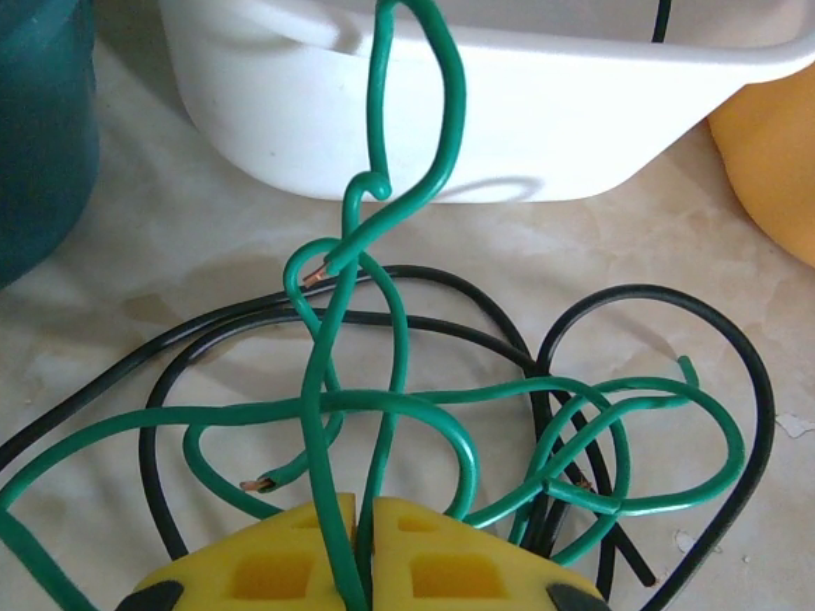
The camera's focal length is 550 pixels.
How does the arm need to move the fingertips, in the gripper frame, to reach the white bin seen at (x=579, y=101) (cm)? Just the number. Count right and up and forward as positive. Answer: 4.3, 6.4, 4.9
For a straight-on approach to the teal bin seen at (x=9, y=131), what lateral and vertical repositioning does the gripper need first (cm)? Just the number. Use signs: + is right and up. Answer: -5.5, 6.2
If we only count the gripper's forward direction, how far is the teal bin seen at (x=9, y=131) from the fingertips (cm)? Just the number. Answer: 1.9
